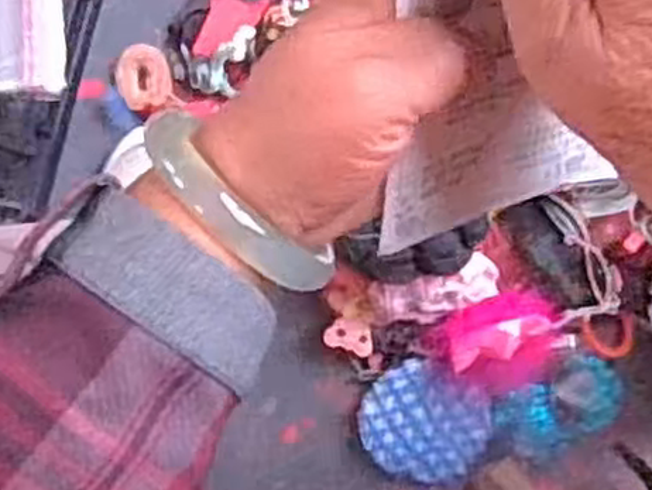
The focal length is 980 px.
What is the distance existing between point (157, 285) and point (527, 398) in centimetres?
53.4

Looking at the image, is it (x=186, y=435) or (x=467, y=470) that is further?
(x=467, y=470)

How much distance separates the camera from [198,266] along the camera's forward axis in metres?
0.282

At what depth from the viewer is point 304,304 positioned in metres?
0.792

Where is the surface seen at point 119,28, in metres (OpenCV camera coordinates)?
(-0.176, -0.183, 0.819)

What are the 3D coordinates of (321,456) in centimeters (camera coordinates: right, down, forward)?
(-0.5, 17.2, 80.5)

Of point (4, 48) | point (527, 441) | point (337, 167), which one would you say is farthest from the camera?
point (527, 441)

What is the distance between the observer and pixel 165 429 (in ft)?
0.945

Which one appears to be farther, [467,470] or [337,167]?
[467,470]

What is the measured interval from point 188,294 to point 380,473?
1.783 feet

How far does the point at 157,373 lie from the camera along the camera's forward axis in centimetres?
28.3

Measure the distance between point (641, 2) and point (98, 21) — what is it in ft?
2.125

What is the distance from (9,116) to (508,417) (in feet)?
1.453

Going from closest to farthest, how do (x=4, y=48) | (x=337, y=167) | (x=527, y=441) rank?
1. (x=337, y=167)
2. (x=4, y=48)
3. (x=527, y=441)

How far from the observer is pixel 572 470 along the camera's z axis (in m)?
0.775

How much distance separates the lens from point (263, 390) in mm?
803

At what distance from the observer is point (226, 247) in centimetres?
29.1

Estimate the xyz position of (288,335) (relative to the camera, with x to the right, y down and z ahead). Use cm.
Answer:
(-3.1, 7.3, 79.5)

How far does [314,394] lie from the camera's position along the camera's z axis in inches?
31.55

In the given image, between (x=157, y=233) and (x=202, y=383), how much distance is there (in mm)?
47

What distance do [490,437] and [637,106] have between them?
1.833 ft

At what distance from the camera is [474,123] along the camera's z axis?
32.7 cm
